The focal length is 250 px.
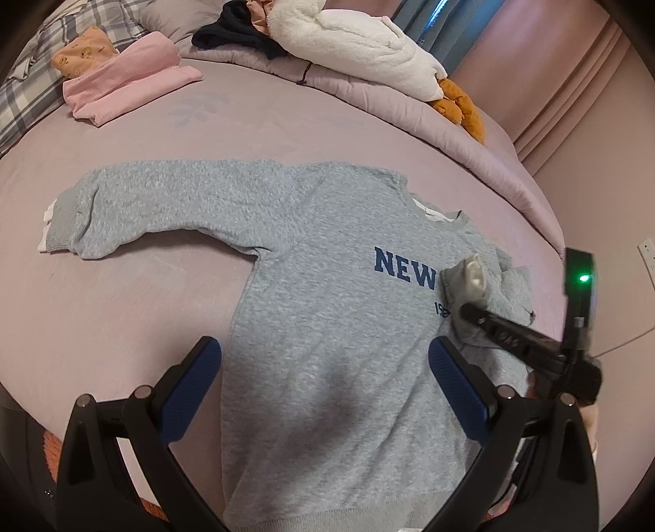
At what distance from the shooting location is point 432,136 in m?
0.53

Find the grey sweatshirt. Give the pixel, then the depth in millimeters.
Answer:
[328, 327], 211 millimeters

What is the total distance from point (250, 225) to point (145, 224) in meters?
0.10

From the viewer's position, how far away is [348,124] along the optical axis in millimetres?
448

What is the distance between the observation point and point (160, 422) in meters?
0.05

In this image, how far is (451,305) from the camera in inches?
10.68

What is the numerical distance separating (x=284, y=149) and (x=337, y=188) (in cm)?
9.9

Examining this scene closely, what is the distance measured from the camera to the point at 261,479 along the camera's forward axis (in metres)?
0.12

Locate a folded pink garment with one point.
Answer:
(131, 86)

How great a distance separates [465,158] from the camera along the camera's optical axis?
1.809 feet

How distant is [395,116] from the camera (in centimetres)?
51.9

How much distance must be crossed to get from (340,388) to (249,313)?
3.70 inches

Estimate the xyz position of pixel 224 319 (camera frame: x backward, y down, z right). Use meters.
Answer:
(-0.185, 0.042, -0.082)

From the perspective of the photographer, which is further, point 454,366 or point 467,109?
point 467,109

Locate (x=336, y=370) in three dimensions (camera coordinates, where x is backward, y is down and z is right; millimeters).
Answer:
(-192, 83, 7)

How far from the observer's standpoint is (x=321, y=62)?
0.44 meters

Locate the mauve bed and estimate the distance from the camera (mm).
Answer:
(123,307), 152 mm

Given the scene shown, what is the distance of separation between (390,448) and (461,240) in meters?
0.33

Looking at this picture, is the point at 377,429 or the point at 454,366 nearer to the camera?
the point at 454,366

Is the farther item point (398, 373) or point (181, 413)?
point (398, 373)
